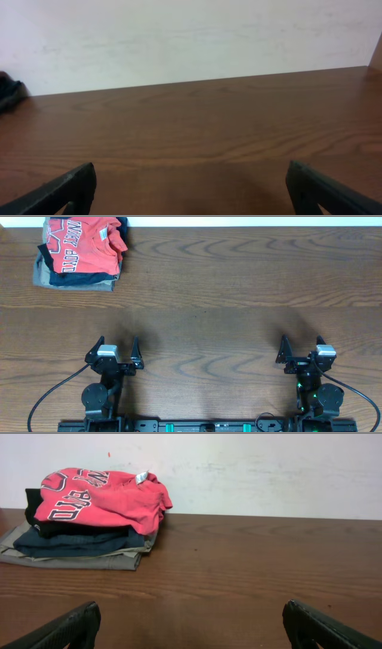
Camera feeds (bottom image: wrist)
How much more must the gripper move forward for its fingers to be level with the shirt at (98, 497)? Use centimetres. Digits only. 28.7
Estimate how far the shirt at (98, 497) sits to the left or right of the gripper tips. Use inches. left 6.9
